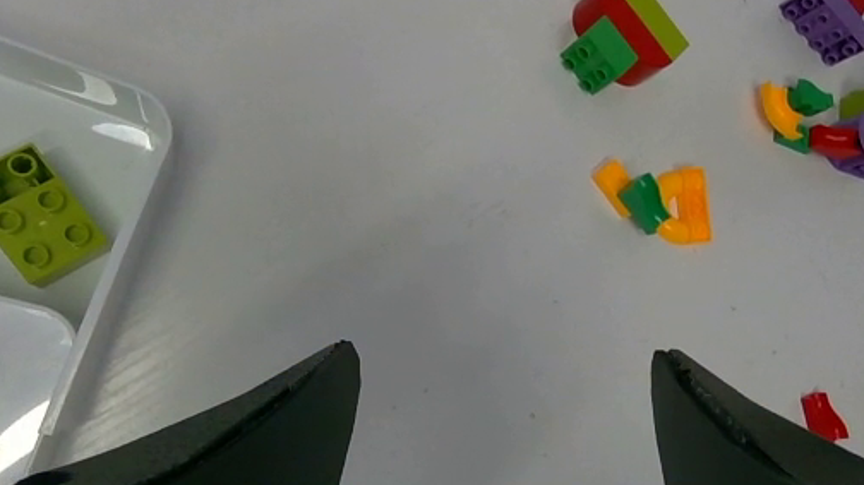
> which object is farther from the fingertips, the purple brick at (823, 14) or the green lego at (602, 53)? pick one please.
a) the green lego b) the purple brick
b
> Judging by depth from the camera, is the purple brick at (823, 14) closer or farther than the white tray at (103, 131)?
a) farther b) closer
a
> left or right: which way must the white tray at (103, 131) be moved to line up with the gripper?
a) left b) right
b
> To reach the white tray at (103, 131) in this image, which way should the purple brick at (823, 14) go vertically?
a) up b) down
b
